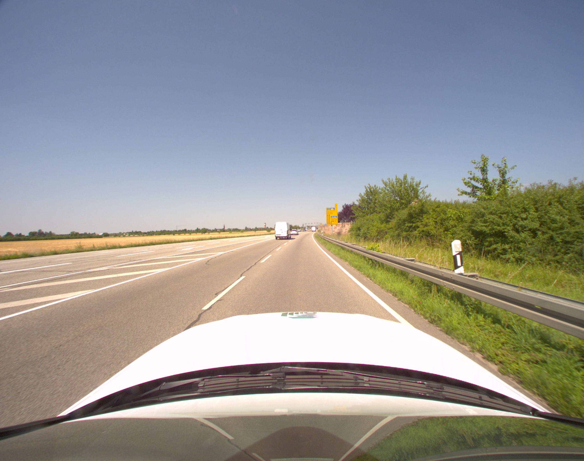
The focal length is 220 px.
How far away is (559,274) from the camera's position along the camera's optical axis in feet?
17.7

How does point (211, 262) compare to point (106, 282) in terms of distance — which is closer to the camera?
point (106, 282)

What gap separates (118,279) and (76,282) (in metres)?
1.03

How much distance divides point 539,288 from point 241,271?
8400mm

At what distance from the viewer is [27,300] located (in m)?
4.87

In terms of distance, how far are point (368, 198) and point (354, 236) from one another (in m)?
7.36

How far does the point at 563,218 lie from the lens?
628cm

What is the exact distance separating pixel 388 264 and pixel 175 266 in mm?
8448

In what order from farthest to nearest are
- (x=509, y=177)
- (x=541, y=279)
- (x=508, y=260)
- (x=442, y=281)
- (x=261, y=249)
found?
(x=261, y=249)
(x=509, y=177)
(x=508, y=260)
(x=541, y=279)
(x=442, y=281)

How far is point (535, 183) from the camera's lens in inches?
292

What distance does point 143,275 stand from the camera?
290 inches

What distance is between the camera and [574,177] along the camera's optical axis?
7.07 metres

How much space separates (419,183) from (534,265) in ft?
46.6

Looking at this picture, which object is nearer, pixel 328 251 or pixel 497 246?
pixel 497 246

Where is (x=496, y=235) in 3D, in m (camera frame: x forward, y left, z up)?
(8.07, -7.40, -0.22)

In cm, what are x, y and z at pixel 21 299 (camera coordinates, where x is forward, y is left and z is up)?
(489, 615, -156)

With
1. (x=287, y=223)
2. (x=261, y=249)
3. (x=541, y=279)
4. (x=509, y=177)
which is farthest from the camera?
(x=287, y=223)

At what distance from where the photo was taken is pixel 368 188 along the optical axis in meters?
30.3

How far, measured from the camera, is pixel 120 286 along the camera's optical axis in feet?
19.8

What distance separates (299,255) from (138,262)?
820 cm

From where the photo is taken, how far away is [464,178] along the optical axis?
1102cm

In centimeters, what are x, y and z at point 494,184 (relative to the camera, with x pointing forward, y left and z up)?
(995, -904, 203)
